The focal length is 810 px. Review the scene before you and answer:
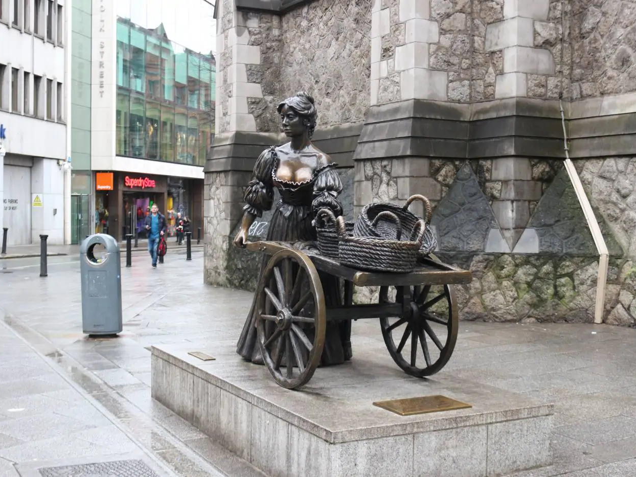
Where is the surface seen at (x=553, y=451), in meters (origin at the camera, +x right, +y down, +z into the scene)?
(1.43, 1.29, 4.92)

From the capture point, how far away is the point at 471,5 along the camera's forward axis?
34.6ft

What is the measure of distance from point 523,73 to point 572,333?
331 cm

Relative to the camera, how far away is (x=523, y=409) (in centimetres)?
456

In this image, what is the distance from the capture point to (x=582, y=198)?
33.5 feet

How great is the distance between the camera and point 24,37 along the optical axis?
32.7 m

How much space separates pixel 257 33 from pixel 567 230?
24.0 ft

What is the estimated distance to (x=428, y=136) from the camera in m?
10.3

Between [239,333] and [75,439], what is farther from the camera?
[239,333]

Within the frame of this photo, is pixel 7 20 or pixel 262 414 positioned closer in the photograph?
pixel 262 414

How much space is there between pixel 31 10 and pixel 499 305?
29003mm

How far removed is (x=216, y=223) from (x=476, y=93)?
253 inches

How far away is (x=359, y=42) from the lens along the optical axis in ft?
41.9

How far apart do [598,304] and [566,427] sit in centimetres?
481

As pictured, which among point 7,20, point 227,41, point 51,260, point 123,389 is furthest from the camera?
point 7,20

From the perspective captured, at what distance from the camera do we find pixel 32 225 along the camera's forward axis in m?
34.1

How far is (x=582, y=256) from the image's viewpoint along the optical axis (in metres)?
9.97

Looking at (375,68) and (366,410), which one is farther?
(375,68)

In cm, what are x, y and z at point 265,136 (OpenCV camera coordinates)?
(-97, -188, 1490)

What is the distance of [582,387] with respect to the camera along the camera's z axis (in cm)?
662

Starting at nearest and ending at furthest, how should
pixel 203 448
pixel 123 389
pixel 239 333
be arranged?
pixel 203 448 < pixel 123 389 < pixel 239 333

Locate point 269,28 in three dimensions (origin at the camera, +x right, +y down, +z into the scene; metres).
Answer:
(-0.89, -3.87, 14.89)

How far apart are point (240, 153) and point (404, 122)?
499 centimetres
